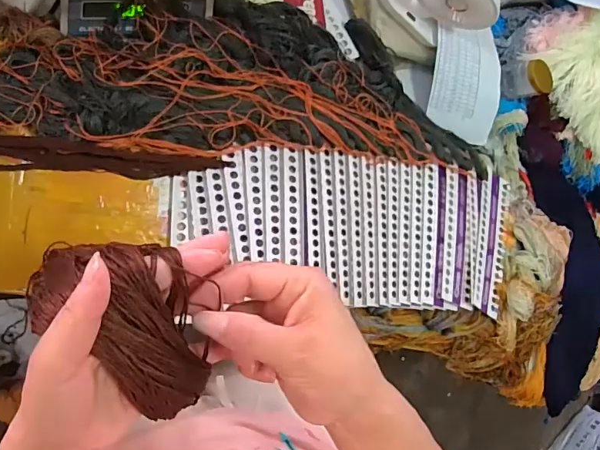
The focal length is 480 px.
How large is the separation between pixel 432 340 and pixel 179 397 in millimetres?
582

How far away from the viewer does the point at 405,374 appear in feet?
4.785

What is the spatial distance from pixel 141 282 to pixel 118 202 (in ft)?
1.233

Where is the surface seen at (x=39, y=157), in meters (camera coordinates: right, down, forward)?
(-0.304, -0.093, 0.510)

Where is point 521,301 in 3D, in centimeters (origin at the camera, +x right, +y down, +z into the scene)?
(37.6, 10.9, 73.7)

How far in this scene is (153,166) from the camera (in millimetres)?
564

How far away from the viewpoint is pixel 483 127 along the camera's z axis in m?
0.742

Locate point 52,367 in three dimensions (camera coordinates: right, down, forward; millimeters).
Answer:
(-107, 60, 180)

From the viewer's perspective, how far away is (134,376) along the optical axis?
8.27 inches

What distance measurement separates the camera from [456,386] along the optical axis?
1530mm

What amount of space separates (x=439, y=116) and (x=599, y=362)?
618 mm

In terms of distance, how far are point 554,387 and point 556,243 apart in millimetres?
276

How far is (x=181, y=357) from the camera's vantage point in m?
0.231

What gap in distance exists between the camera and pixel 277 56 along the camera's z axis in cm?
58.2

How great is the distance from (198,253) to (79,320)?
0.225 feet

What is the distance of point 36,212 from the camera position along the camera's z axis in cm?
51.3

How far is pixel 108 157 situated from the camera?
0.536 m
